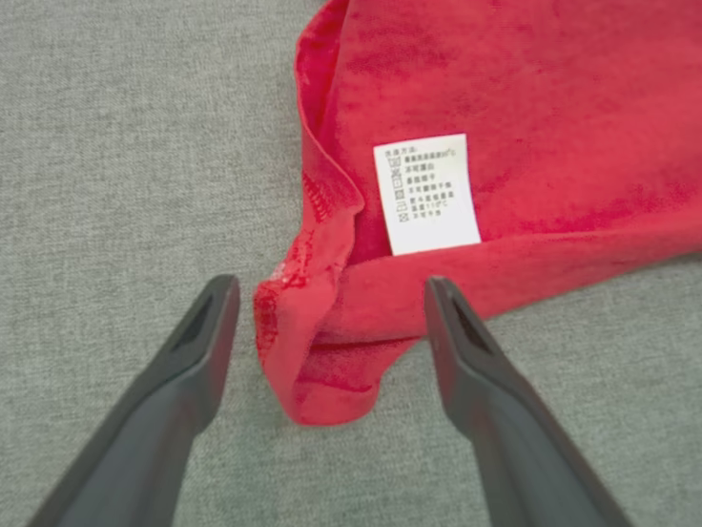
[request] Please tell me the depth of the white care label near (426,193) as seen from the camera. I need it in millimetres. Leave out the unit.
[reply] 134
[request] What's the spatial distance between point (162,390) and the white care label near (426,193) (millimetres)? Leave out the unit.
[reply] 90
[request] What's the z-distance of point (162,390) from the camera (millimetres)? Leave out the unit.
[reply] 73
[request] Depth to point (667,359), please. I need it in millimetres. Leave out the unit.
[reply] 154
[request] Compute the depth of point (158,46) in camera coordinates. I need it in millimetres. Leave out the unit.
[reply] 172
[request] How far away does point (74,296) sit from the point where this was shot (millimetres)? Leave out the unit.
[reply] 136
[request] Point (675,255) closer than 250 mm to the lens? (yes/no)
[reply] Yes.
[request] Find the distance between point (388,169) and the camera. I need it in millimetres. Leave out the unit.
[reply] 133
